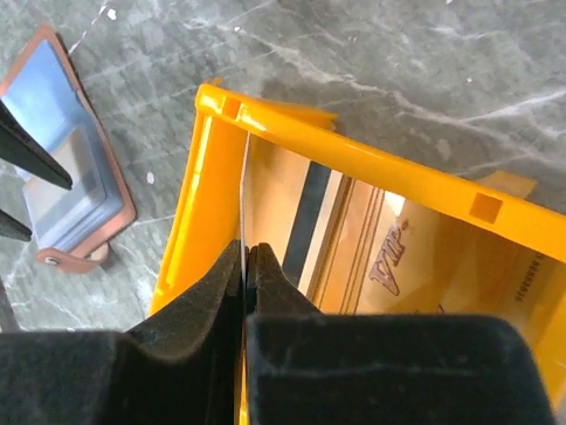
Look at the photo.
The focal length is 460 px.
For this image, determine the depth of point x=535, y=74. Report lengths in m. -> 0.179 meters
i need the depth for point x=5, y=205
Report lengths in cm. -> 39.4 centimeters
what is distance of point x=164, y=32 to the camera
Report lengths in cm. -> 27.3 centimeters
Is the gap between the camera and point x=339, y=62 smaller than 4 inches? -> no
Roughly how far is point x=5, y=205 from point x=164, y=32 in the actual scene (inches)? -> 9.2 inches
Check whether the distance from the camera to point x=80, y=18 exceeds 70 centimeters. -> no
